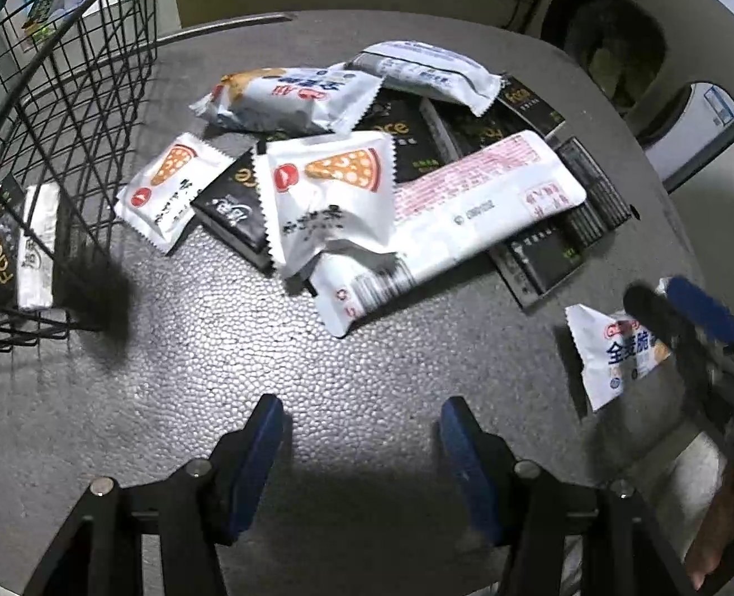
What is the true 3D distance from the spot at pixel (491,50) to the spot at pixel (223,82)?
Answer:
26 centimeters
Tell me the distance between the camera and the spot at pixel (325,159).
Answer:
13 centimeters
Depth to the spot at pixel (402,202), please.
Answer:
15 centimeters
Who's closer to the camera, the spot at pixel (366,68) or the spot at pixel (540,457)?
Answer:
The spot at pixel (540,457)
